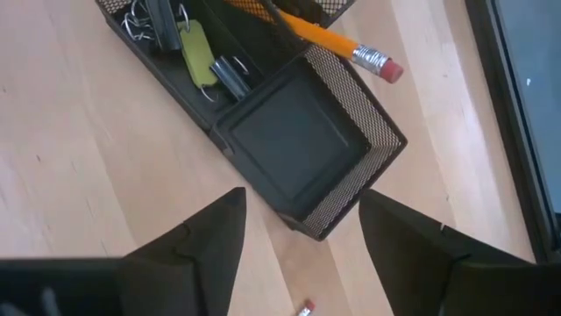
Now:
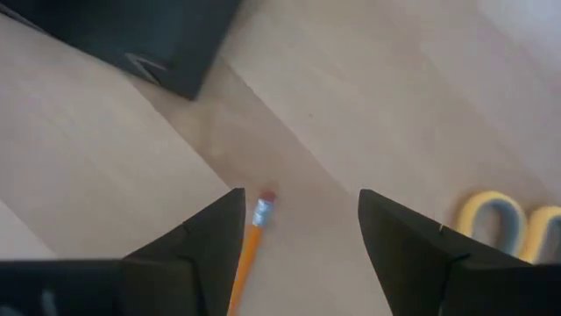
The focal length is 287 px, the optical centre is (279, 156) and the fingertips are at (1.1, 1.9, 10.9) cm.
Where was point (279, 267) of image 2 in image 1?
out of view
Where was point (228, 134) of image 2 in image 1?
[301, 255]
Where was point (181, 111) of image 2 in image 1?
[278, 230]
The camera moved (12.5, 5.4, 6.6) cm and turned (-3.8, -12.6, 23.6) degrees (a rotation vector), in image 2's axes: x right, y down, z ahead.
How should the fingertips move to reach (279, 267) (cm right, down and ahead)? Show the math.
Same point in image 1: out of view, so can't triangulate
Depth ≈ 15.9 cm
Right of the camera = (x - centre x) × depth / focal length = (279 - 279) × 15.9 / 287 = 0.0 cm
Down from the camera = (y - centre y) × depth / focal length = (267 - 156) × 15.9 / 287 = 6.1 cm
From the fingertips = (right, down, depth) - fingertips = (0.0, 6.1, 15.9) - (1.1, 1.9, 10.9) = (-1.1, 4.2, 5.0) cm
Would the fingertips close on that exact spot? no
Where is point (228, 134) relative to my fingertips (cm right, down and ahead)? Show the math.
Same point in image 1: (301, 255)
Lens distortion: small
With the camera's turn undone = (301, 255) rotated by (3.8, 12.6, -23.6) degrees = (400, 209)
Shift in x = 400 - 228 = 172 px
Pixels from centre = 400 - 279 = 121 px
Depth = (focal length × move right - pixels from centre × move ahead) / shift = (287 × 12.5 - 121 × 6.6) / 172 = (3587.5 - 798.6) / 172 = 2788.9 / 172 = 16.2 cm
Right of the camera = (x - centre x) × depth / focal length = (228 - 279) × 16.2 / 287 = -2.9 cm
Down from the camera = (y - centre y) × depth / focal length = (134 - 156) × 16.2 / 287 = -1.2 cm
From the fingertips = (right, down, depth) - fingertips = (-2.9, -1.2, 16.2) - (1.1, 1.9, 10.9) = (-4.0, -3.1, 5.3) cm
Would the fingertips close on that exact spot? no
